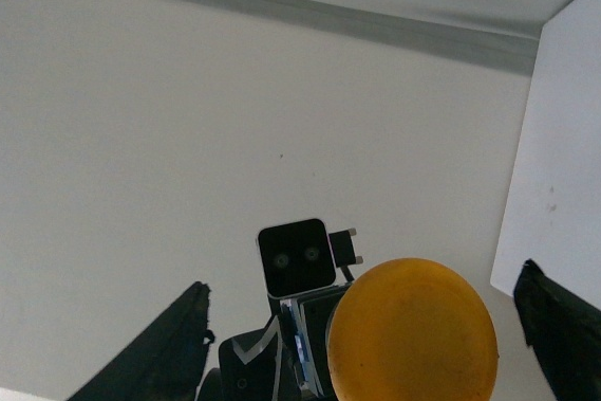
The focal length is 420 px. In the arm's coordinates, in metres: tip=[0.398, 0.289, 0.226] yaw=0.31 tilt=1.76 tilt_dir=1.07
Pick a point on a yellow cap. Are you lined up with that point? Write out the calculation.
Yellow cap: at (411, 348)
Where the gripper would land if it went straight down: (351, 285)
Gap right in the picture ≈ -0.010 m, after correcting for the viewing angle (in raw pixels, the point is right of the landing spot)
Gap up in the picture ≈ -0.008 m
Picture right, in the arm's axes = (cos(yaw), sin(yaw)) = (cos(0.31), sin(0.31)) = (0.952, 0.305)
Picture up, in the arm's axes = (-sin(yaw), cos(yaw)) = (-0.305, 0.952)
Move = gap right × picture right + gap up × picture up = -0.010 × (0.952, 0.305) + (-0.008) × (-0.305, 0.952) = (-0.007, -0.011) m
New position = tip + move = (0.398, 0.289) + (-0.007, -0.011) = (0.391, 0.278) m
Distance to move = √((-0.007)² + (-0.011)²) = 0.013 m
Lined up (within 0.02 m)? 0.013 < 0.02, so yes
